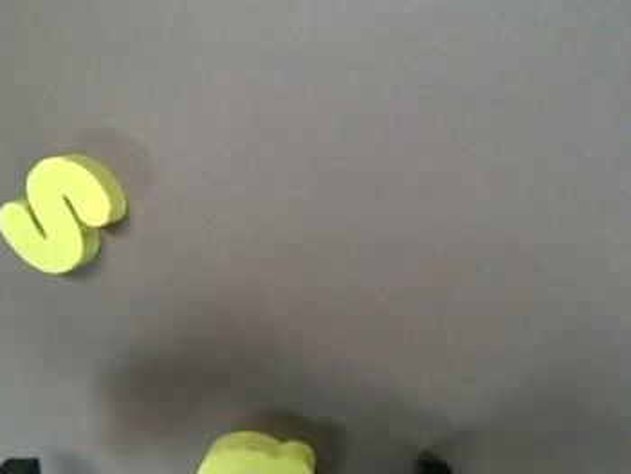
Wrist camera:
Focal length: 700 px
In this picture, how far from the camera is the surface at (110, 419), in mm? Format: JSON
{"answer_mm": 156}
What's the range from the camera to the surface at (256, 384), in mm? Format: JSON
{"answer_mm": 150}
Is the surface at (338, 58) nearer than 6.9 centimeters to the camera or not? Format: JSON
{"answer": false}
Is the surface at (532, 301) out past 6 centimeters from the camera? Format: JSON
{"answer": true}
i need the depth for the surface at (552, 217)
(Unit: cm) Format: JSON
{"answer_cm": 13.6}
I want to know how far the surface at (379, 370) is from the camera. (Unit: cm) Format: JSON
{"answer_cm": 14.6}
